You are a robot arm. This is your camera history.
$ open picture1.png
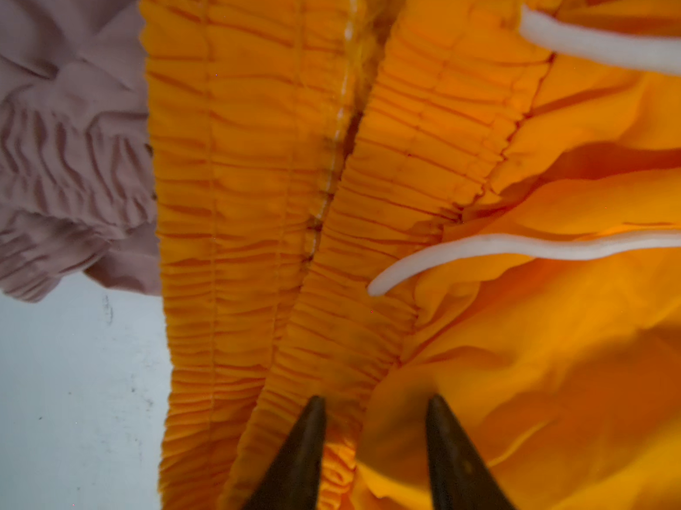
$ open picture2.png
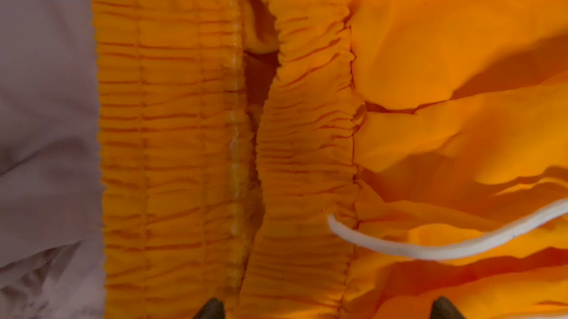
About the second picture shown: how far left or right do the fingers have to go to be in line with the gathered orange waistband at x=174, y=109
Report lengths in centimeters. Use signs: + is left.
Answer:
+5.6
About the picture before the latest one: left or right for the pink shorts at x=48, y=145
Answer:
left
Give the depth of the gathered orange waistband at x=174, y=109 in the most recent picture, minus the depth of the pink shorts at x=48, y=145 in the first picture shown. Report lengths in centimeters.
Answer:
3.4
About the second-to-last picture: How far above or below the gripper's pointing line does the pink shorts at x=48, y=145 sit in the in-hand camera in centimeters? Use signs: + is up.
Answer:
+7.3
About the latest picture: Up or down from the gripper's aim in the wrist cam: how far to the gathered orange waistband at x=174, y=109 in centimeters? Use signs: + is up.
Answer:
+4.4
